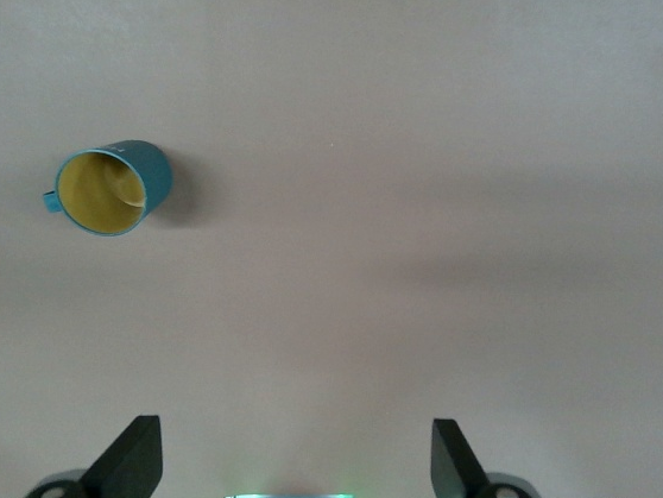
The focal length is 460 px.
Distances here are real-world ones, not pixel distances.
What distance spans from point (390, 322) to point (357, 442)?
0.657 ft

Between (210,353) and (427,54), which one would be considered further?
(210,353)

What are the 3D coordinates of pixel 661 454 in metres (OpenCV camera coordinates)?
(0.498, 0.311, 0.679)

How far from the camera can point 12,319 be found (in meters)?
0.566

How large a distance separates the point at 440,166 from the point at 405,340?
0.226 m

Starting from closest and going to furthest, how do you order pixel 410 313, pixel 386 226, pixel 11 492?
pixel 386 226 → pixel 410 313 → pixel 11 492

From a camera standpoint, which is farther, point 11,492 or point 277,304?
point 11,492

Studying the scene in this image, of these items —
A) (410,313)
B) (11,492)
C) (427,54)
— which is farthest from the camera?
(11,492)

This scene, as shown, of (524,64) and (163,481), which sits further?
(163,481)

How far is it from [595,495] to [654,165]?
20.35 inches

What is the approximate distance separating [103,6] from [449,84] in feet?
1.165

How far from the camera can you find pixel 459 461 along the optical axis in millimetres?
119

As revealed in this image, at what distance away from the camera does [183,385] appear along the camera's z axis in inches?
23.95

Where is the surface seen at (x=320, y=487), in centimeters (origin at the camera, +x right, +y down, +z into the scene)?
(-1.7, 36.0, 68.1)

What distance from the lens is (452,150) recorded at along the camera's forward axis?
1.679 ft

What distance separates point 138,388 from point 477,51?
58.0 centimetres

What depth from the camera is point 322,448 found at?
2.146 ft

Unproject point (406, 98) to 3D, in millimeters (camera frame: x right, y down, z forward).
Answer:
(80, -160, 491)

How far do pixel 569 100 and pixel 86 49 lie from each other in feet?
1.666

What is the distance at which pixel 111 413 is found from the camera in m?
0.620

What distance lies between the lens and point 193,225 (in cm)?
53.3

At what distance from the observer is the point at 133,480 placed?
126 mm

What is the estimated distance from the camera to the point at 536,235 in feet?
1.805
